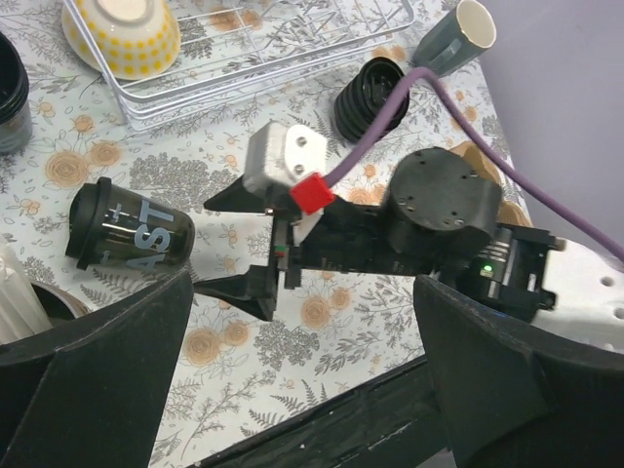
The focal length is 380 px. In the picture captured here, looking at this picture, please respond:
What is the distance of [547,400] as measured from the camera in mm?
68

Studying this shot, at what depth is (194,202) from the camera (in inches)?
17.81

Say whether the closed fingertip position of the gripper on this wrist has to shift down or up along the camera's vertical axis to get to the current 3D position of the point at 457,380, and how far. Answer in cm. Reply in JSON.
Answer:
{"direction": "down", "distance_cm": 2.2}

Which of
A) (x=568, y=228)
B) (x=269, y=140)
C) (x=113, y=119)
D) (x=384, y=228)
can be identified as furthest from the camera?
(x=568, y=228)

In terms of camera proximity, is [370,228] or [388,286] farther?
[388,286]

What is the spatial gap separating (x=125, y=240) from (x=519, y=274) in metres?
0.324

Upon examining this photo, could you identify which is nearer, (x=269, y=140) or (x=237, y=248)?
(x=269, y=140)

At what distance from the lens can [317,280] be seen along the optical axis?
50.3 centimetres

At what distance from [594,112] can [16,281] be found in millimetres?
810

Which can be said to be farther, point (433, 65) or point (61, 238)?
point (433, 65)

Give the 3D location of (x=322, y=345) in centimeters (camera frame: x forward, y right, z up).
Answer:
(48.8, 2.3, -13.8)

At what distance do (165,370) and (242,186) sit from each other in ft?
0.762

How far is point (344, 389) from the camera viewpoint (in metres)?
0.490

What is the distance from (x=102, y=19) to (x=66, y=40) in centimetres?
7.8

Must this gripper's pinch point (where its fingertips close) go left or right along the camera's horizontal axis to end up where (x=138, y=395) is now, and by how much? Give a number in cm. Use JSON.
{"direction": "left", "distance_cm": 4.4}

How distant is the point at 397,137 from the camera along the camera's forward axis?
611 mm

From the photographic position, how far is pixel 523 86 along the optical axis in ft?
2.370

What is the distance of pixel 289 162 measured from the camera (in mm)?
215

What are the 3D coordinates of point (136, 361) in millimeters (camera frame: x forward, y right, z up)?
(103, -45, -33)

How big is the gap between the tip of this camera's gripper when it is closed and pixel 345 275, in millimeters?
378

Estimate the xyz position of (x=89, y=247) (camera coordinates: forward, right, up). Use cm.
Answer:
(33.0, -18.7, -0.8)

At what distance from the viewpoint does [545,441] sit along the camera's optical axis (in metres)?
0.069

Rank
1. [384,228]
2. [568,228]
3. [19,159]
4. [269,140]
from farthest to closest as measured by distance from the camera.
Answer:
[568,228] → [19,159] → [384,228] → [269,140]

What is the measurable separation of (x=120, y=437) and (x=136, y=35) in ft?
1.377

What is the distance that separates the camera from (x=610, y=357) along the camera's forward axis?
73mm

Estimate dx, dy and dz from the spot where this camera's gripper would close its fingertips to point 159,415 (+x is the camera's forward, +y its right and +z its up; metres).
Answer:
(-0.030, -0.044, -0.038)

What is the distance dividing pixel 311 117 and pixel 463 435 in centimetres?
50.0
